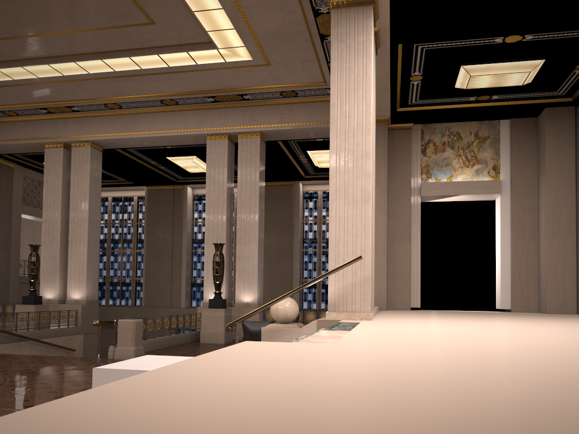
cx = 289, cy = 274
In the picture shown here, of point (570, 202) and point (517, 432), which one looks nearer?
point (517, 432)

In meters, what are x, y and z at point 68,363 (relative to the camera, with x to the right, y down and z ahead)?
(-4.20, 1.70, 9.47)

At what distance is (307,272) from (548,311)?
11.2 metres

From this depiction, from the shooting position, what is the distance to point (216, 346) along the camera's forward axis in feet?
42.2

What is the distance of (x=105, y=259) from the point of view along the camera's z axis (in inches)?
958

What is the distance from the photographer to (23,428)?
146 centimetres

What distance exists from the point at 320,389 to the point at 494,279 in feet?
67.0

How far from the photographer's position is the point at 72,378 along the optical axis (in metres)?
7.87

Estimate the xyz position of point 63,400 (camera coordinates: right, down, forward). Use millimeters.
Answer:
(-829, 466, 1829)

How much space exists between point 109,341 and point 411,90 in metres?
18.0

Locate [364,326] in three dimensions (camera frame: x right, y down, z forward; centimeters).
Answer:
(99, 69, 653)

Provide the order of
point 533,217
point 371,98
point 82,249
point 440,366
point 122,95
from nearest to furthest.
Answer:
point 440,366 < point 371,98 < point 533,217 < point 122,95 < point 82,249

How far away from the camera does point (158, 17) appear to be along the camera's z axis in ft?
36.0

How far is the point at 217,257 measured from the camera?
1393cm

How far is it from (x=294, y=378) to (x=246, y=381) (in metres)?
0.25

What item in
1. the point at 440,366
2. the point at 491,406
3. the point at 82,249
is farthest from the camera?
the point at 82,249

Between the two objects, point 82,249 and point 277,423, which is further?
point 82,249

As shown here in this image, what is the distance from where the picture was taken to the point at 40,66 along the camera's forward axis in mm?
13201

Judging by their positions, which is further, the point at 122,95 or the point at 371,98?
the point at 122,95

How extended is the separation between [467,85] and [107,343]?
1926 centimetres

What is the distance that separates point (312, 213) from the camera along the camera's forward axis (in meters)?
22.4

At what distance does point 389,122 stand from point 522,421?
13751 millimetres

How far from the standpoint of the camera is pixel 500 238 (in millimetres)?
13879
